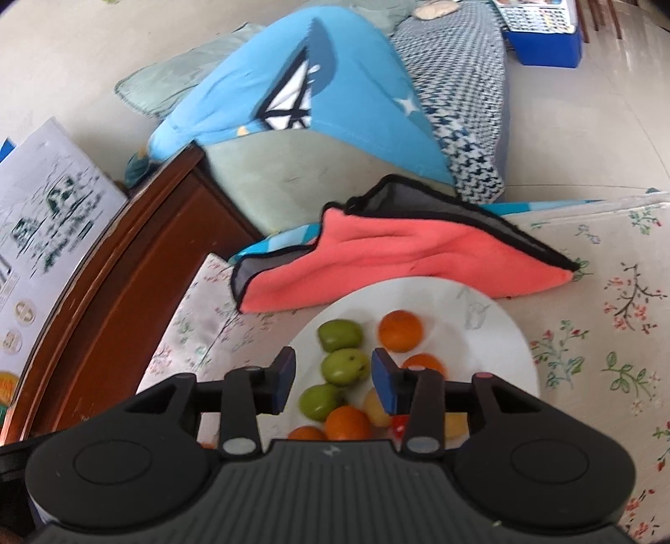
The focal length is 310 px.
Should the orange at 401,329 go down or up in the frame in order to reach the salmon towel at 403,229? Answer: Up
Is the 6.4 cm finger gap too small to fit the orange at 401,329? Answer: No
Relative to the white plate at 471,333, how far left/right, up/down and forward/back is the salmon towel at 403,229, using the camera's directions? (in centimetres) Answer: Left by 3.1 cm, up by 7.8 cm, forward by 6.6 cm
